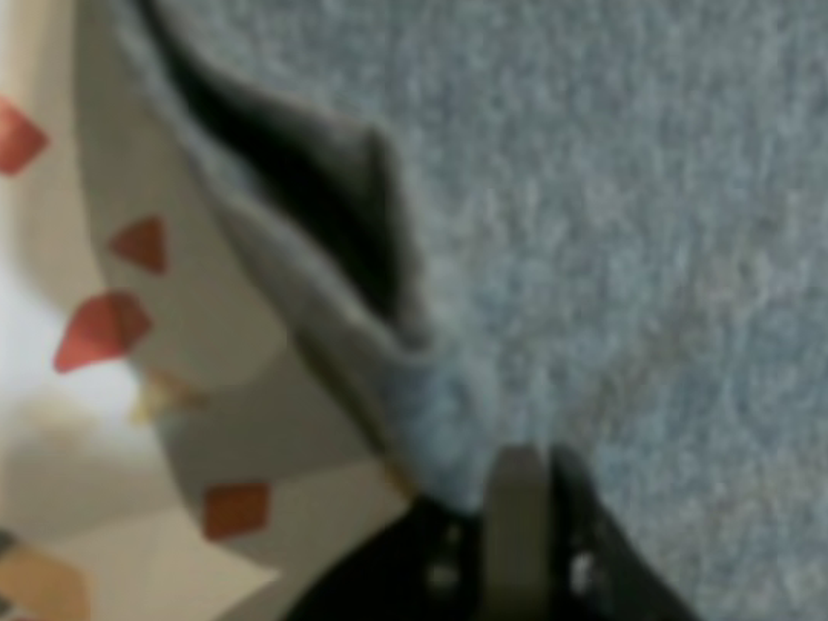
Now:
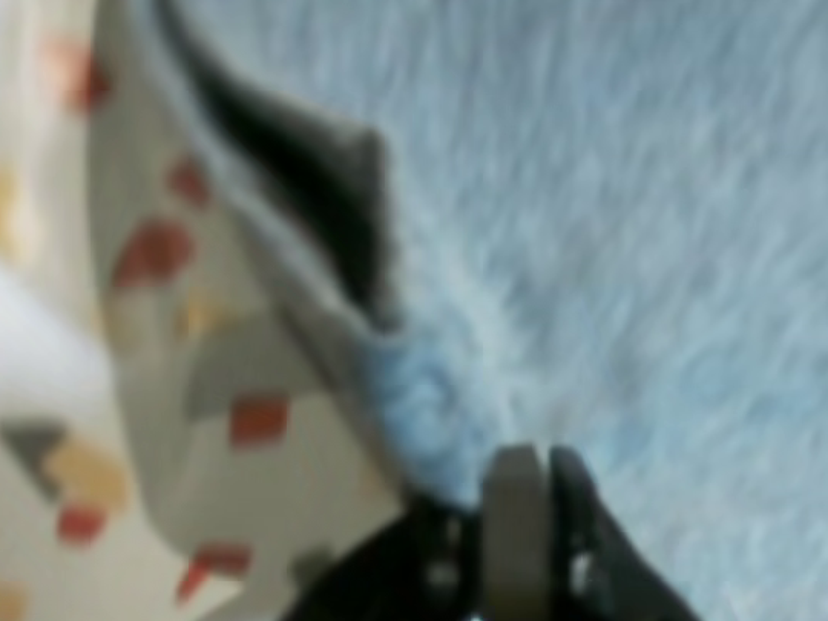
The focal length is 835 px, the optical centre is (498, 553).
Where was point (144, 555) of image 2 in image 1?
out of view
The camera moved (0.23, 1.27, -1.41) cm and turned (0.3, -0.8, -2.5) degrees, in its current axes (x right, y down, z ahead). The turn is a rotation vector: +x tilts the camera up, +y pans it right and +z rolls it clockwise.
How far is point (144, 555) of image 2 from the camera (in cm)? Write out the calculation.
Match in image 1: out of view, so can't triangulate
Depth ≈ 12.0 cm
